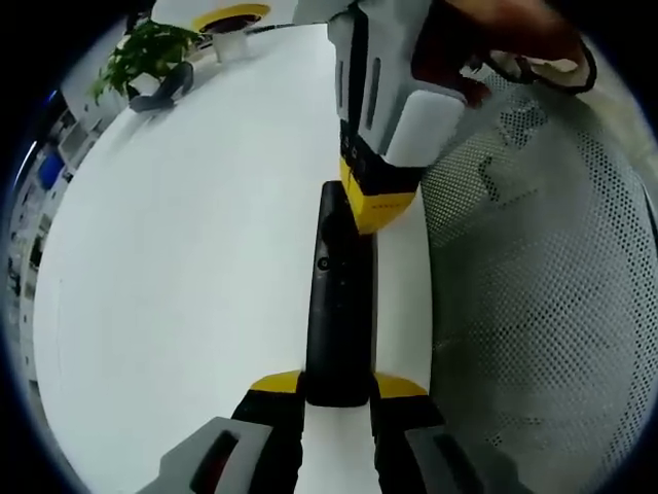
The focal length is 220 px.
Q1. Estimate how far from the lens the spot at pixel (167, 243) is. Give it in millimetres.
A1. about 155 millimetres

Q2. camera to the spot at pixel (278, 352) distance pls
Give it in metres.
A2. about 0.129 metres

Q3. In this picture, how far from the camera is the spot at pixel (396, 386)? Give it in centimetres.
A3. about 8.6 centimetres

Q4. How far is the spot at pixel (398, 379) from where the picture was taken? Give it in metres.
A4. about 0.092 metres

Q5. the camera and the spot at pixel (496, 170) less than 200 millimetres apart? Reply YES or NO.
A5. YES

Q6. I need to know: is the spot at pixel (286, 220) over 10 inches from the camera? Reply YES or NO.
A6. NO

